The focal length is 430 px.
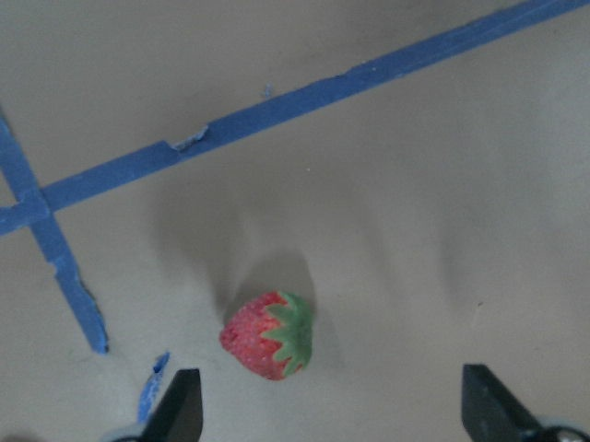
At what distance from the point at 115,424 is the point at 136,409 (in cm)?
1.1

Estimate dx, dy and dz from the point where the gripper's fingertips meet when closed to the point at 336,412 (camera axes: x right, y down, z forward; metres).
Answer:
(0.005, 0.025, 0.026)

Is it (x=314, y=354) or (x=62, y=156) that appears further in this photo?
(x=314, y=354)

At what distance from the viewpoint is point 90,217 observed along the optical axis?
161mm

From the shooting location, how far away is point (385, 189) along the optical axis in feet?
0.569

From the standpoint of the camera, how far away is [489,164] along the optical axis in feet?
0.581

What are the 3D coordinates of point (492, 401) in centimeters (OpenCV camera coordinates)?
(5.6, 5.1, 12.3)

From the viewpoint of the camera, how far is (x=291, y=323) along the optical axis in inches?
6.02

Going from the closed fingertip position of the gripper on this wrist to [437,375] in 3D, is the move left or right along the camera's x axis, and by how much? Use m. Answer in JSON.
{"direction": "right", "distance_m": 0.050}

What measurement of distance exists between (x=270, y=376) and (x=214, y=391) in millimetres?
38

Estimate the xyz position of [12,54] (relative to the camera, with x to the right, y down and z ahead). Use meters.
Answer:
(-0.100, -0.059, 0.150)

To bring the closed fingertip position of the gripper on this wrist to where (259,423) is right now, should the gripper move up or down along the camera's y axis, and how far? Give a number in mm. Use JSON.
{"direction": "down", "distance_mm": 28}

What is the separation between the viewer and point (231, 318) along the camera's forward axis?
6.42 inches

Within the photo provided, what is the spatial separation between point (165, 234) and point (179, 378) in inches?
2.19

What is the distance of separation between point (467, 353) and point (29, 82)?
20.6 cm

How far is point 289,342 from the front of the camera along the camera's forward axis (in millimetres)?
150

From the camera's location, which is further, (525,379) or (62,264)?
(525,379)

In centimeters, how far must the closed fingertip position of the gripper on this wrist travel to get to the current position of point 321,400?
3.1

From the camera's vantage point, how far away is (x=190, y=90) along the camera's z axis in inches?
6.24

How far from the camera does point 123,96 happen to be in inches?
6.15

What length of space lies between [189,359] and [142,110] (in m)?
0.100

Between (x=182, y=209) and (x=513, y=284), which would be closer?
(x=182, y=209)

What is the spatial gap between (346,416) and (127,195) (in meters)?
0.131

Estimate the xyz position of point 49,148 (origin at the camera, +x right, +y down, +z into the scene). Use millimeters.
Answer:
(-90, -27, 156)

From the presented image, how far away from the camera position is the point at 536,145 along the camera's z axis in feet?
0.584
